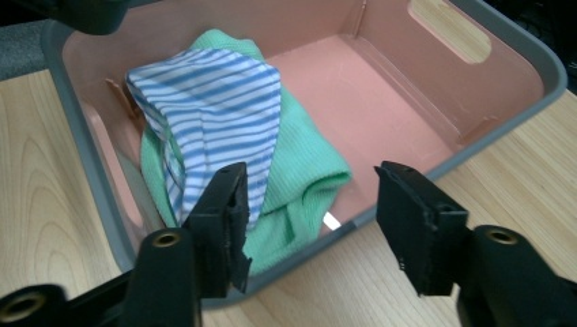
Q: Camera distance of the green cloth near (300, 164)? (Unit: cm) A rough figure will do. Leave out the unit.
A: 20
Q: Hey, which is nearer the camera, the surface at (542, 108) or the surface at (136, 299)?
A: surface at (136, 299)
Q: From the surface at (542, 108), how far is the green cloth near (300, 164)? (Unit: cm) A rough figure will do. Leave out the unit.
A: 14
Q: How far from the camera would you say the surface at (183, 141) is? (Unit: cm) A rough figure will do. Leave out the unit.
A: 19
